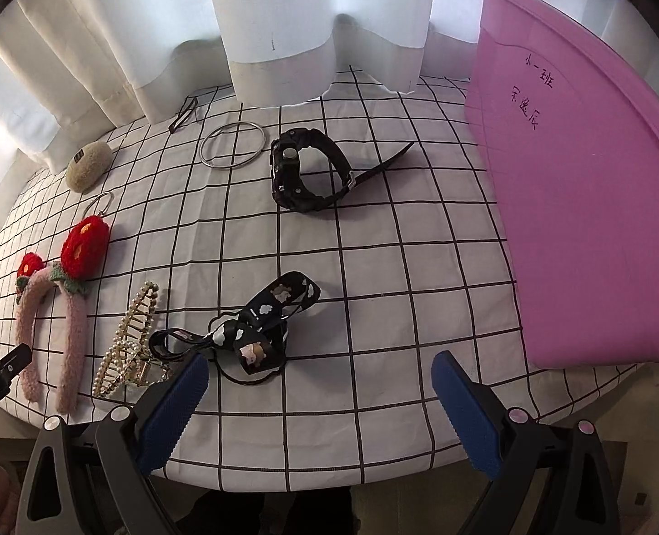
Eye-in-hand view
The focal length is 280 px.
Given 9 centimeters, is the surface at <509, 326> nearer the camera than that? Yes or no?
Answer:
No.
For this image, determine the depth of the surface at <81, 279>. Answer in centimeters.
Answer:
Approx. 19.5 centimeters.
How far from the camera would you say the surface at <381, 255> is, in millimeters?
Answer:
Approx. 211 millimeters.
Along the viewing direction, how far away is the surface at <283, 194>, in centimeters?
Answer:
Approx. 19.8 centimeters.
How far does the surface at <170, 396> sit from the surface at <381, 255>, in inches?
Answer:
Approx. 6.8 inches.
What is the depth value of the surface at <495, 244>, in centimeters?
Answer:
Approx. 21.4 centimeters.
